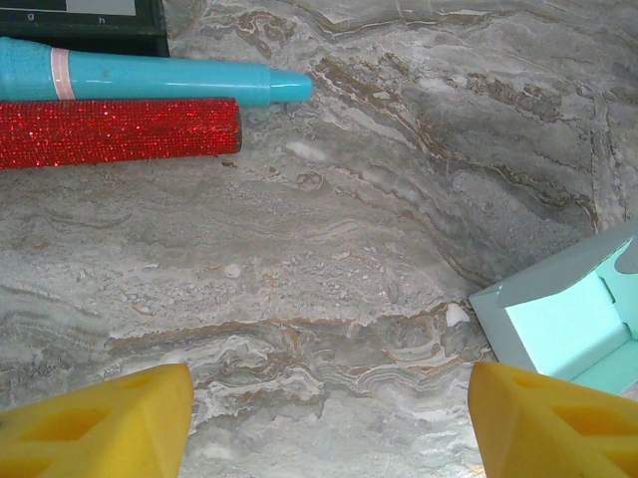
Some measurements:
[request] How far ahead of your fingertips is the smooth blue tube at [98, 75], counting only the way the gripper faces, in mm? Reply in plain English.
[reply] In the gripper's forward direction, the gap from the tips to the smooth blue tube at [98, 75] measures 201mm.
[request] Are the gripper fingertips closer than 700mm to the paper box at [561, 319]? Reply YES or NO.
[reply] YES.
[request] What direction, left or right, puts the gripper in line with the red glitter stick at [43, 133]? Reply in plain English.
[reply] To center on the red glitter stick at [43, 133], the arm must translate left.
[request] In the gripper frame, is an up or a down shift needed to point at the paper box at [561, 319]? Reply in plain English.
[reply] In the tool frame, the vertical direction toward the paper box at [561, 319] is down.
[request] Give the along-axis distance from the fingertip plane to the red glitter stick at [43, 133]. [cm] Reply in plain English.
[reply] Counting only the direction the gripper points, the red glitter stick at [43, 133] is ahead of the jaw tips by 16.6cm.
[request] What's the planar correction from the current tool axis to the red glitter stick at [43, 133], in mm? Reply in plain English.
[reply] In the tool frame, pointing the fingers straight at the red glitter stick at [43, 133] calls for a shift of 171mm left and 29mm up.
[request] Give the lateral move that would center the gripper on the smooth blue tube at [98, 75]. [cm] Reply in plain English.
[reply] Seen from the wrist camera, the smooth blue tube at [98, 75] is offset from the fingertips by 15.0cm left.
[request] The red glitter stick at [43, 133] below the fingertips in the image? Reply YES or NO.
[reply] NO.
